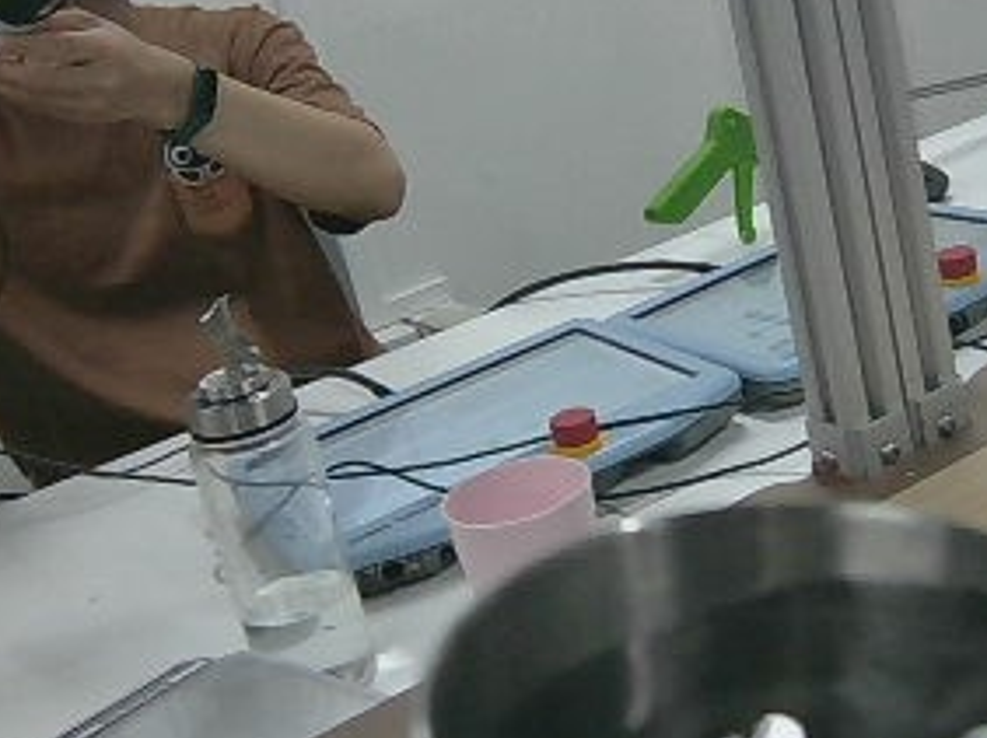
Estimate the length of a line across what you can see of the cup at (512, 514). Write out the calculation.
Real span ≈ 7.6 cm
Endpoints: (456, 547), (587, 471)
Span in the image = sqrt((587 - 456)^2 + (547 - 471)^2) = 151 px
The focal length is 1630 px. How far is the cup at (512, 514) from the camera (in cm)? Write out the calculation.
Depth = focal length * real span / span in the image = 1630 * 7.6 / 151 = 82.0 cm
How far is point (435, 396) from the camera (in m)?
1.108
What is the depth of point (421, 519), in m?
0.925
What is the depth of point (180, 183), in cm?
150.2
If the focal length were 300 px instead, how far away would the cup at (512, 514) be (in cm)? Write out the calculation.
Depth = focal length * real span / span in the image = 300 * 7.6 / 151 = 15.1 cm
